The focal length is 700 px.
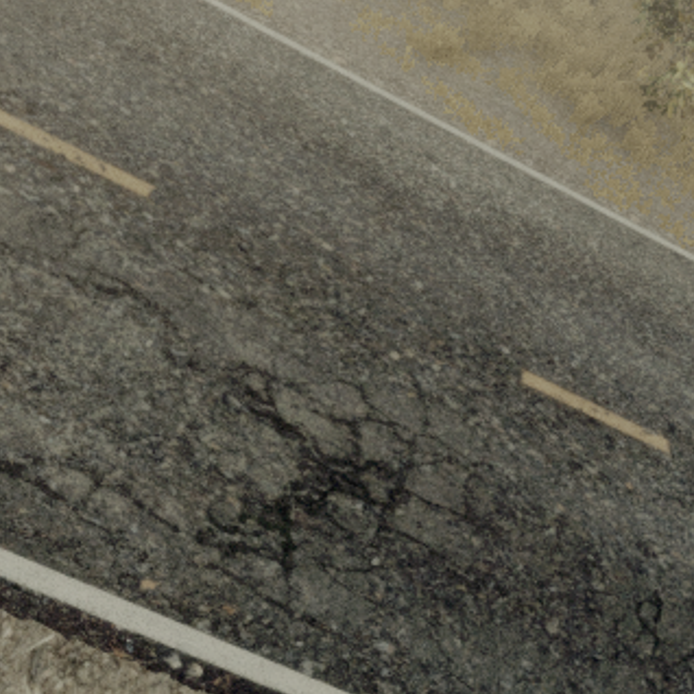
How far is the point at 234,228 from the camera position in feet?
22.4

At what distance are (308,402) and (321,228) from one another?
213cm

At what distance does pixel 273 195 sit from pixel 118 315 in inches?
91.0

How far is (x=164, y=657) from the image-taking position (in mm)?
4536

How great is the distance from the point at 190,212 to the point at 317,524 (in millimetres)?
3223

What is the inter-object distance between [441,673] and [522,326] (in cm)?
385

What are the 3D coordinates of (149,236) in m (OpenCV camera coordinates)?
(-1.82, -0.98, 6.35)

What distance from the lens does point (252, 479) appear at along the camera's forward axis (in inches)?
214

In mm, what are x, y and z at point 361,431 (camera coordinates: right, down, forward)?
(104, 758, 6082)

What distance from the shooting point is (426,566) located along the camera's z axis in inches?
221

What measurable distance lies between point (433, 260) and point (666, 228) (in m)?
4.67

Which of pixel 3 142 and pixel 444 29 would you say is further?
pixel 444 29

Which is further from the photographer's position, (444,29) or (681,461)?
(444,29)

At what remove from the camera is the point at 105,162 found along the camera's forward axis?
6646 millimetres

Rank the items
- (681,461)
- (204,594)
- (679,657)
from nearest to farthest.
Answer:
1. (204,594)
2. (679,657)
3. (681,461)

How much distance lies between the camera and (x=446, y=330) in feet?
23.6

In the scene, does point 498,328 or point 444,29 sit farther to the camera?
point 444,29

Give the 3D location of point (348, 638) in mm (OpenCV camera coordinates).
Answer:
(-3, 2194, 5055)

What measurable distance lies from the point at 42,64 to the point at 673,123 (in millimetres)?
10047

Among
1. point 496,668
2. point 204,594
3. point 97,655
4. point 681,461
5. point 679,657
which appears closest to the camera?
point 97,655

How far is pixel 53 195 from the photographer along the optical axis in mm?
6189

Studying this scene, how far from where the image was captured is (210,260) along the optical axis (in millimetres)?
6481

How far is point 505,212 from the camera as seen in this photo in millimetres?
8830
